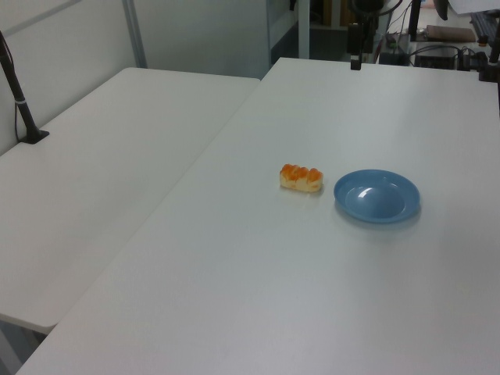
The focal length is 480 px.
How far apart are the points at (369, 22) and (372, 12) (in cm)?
2.9
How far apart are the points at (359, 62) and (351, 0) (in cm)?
12.4
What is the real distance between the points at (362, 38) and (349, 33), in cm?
4.1
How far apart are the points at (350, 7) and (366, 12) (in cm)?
3.5
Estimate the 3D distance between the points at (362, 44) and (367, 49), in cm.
10.1
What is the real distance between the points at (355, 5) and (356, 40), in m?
0.07
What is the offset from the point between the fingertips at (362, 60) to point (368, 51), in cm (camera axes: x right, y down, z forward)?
2.0, -2.8, 2.6
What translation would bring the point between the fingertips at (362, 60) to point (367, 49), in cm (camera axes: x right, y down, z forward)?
1.8, -3.1, 2.5
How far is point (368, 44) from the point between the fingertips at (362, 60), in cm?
4.8
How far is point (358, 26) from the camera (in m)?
0.94
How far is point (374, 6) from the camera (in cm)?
94.2
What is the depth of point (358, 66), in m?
1.01
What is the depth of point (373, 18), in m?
0.99
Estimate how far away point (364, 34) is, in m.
0.98
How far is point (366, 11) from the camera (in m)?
0.95
